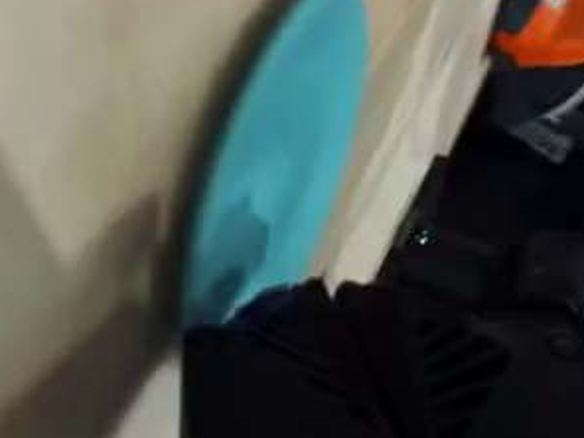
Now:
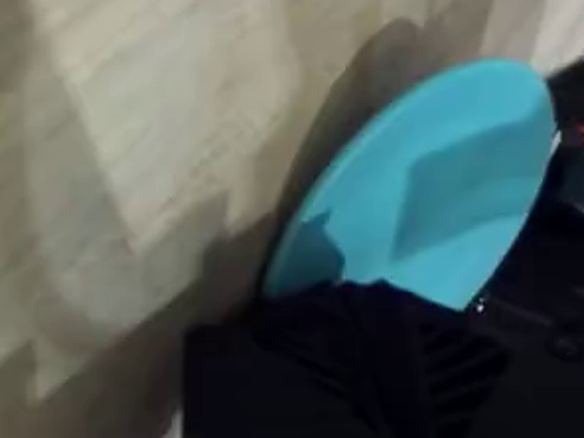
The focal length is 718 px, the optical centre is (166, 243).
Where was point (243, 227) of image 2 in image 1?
[165, 193]
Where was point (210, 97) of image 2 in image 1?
[101, 44]
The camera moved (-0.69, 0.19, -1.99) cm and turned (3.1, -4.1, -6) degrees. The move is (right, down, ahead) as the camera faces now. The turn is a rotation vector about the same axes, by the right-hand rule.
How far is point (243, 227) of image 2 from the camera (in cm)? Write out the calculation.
Same point in image 1: (165, 193)
Lens distortion: small
With the camera's turn undone = (165, 193) rotated by (-3.1, 4.1, 6) degrees = (220, 235)
Shift in x = 220 - 243 = -23 px
Pixels from centre = 220 - 166 = 54 px
Depth = (focal length * move right - pixels from centre * move ahead) / shift = (718 * (-0.69) - 54 * (-1.99)) / (-23) = (-495.42 - (-107.46)) / (-23) = -387.96 / (-23) = 16.9 cm
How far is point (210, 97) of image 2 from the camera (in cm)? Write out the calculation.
Same point in image 1: (101, 44)
Lens distortion: small
With the camera's turn undone = (101, 44) rotated by (-3.1, 4.1, 6) degrees = (172, 83)
Shift in x = 172 - 210 = -38 px
Pixels from centre = 172 - 166 = 6 px
Depth = (focal length * move right - pixels from centre * move ahead) / shift = (718 * (-0.69) - 6 * (-1.99)) / (-38) = (-495.42 - (-11.94)) / (-38) = -483.48 / (-38) = 12.7 cm
